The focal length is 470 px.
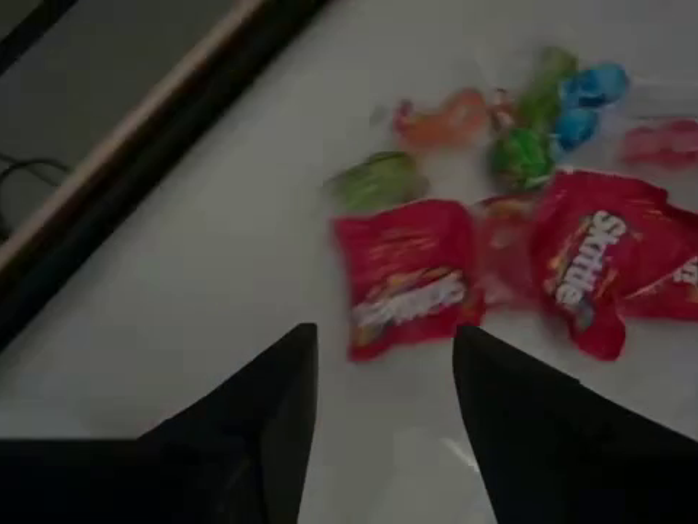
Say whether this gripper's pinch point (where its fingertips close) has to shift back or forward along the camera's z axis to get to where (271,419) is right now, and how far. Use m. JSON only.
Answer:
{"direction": "back", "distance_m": 0.046}

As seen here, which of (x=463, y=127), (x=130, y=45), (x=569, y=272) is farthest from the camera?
(x=130, y=45)

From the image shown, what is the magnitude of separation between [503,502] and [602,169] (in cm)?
21.8

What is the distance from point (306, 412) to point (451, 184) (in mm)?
178

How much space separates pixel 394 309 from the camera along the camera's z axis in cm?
23.0

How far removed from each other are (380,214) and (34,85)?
4.362ft

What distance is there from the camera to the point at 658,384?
227mm

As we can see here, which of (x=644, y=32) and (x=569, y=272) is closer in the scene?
(x=569, y=272)

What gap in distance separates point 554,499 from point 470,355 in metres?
0.032

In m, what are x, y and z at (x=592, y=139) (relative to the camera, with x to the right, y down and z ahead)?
(0.129, -0.065, 0.248)

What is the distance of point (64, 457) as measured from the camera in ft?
0.113

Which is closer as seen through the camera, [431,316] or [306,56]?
[431,316]

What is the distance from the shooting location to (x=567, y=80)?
0.796ft

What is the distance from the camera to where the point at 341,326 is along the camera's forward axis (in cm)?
23.6

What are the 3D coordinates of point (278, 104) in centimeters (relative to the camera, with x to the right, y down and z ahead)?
(-3.9, -8.7, 25.9)

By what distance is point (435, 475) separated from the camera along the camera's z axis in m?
0.222

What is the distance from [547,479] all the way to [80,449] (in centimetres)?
6.1

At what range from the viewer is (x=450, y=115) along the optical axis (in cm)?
24.2

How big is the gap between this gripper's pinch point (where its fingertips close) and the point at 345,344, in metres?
0.127

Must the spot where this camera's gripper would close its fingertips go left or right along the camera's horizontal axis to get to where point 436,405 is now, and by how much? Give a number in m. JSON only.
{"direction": "right", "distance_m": 0.032}

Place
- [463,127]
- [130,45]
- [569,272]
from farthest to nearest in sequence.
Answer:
1. [130,45]
2. [463,127]
3. [569,272]

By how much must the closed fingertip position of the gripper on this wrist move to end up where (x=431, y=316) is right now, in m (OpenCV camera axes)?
(0.030, 0.007, 0.121)

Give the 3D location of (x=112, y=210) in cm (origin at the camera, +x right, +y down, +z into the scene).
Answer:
(-12.1, -2.6, 24.0)

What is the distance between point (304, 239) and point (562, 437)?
0.631 ft

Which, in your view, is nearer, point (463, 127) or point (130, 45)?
point (463, 127)

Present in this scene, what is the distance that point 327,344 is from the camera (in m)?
0.235

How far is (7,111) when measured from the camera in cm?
118.4
